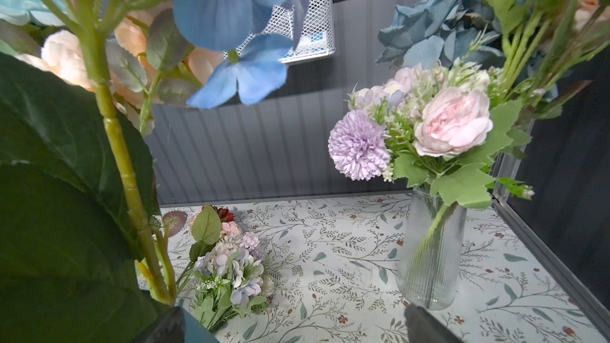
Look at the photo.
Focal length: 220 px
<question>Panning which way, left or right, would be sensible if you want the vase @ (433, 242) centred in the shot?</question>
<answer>Right</answer>
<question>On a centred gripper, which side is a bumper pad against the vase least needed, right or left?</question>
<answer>Left</answer>
